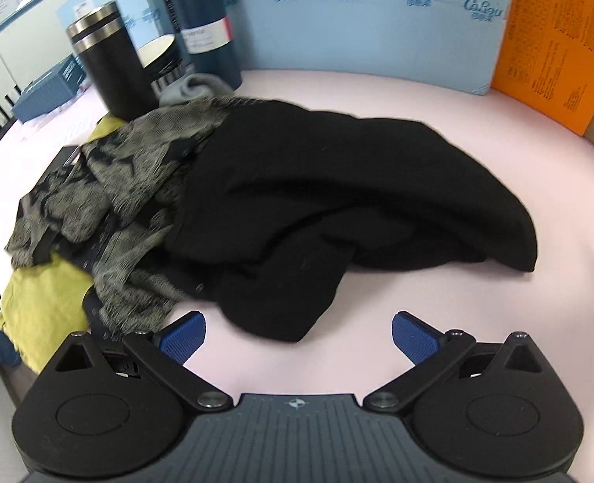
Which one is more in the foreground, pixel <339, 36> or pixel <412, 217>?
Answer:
Pixel <412, 217>
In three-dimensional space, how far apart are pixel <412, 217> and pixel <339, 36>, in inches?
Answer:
About 12.5 inches
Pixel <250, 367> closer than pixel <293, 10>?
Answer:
Yes
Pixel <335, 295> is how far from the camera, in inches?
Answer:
About 7.5 inches
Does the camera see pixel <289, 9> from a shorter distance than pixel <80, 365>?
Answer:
No
